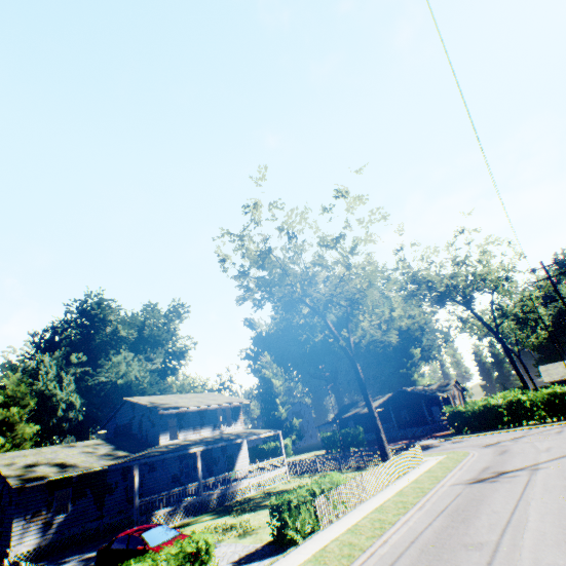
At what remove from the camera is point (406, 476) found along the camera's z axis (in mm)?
21395

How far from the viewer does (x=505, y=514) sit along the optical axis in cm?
1205

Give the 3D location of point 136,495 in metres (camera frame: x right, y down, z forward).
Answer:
(-9.39, 13.65, 20.44)

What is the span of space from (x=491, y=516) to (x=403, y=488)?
6969mm

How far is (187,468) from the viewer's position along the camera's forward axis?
1146 inches

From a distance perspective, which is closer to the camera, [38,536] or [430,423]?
[38,536]

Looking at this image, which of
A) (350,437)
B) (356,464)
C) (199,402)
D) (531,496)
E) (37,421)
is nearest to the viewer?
(531,496)

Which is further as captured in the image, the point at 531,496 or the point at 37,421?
the point at 37,421

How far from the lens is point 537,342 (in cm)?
6228

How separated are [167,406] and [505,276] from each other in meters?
53.5

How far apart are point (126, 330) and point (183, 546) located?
43.0 m

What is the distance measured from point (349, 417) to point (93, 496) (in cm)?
4523

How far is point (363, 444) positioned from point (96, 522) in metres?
34.2

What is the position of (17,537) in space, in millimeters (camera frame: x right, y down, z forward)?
(-15990, 15437, 19150)

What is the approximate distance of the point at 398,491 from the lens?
17.9 meters

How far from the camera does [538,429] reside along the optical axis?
29.7m

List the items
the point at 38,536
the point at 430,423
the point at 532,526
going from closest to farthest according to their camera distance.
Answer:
the point at 532,526
the point at 38,536
the point at 430,423

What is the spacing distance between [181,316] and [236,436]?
28.5 meters

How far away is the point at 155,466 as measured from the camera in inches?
1057

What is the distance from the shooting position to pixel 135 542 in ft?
44.1

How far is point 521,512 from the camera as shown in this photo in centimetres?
1195

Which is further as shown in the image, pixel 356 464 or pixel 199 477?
pixel 356 464

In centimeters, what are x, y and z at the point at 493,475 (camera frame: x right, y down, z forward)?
(1144, 1054, 1771)
